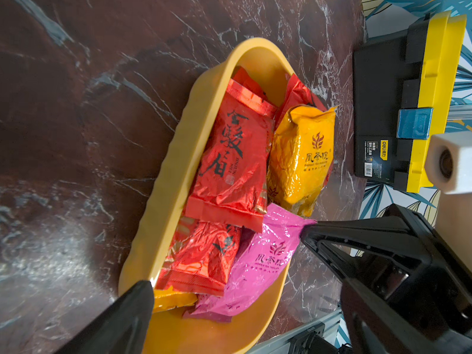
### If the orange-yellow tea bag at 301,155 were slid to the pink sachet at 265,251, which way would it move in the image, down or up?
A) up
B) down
B

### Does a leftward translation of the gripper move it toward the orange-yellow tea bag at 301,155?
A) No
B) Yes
A

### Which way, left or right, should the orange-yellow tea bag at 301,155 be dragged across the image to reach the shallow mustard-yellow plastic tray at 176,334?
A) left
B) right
A

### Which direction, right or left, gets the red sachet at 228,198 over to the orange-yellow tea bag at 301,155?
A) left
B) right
B

